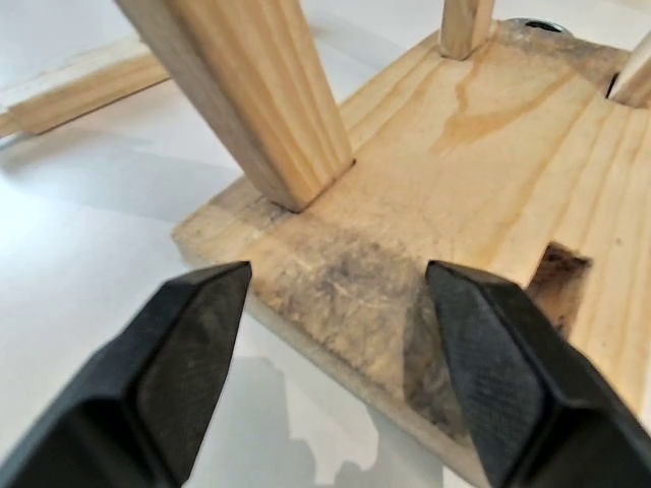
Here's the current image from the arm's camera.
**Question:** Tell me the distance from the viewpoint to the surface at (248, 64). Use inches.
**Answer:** 3.3 in

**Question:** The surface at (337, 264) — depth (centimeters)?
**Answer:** 10.9 cm

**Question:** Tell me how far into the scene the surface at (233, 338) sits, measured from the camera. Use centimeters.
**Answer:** 8.5 cm

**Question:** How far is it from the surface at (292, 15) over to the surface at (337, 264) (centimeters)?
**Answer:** 7.6 cm

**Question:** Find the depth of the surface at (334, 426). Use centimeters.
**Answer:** 11.1 cm

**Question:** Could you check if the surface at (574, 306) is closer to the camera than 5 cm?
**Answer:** no

